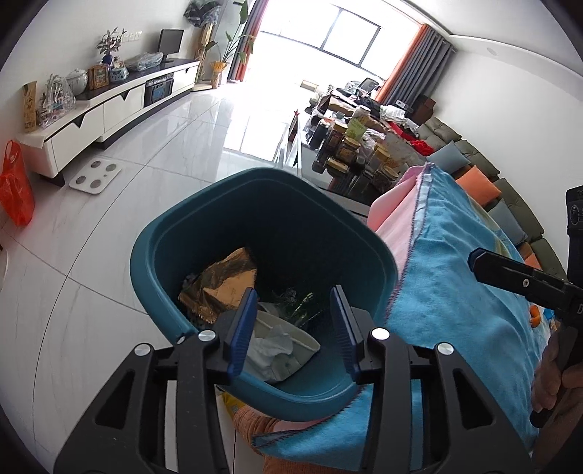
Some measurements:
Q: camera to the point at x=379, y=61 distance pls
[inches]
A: 135.0 inches.
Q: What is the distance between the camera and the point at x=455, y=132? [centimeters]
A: 199.9 centimeters.
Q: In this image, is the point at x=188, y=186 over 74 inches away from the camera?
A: Nope.
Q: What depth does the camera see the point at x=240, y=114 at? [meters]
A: 2.035 meters.
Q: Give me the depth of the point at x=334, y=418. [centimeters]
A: 9.4 centimeters.
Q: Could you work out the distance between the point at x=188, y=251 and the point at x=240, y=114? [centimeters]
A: 227.3 centimeters.
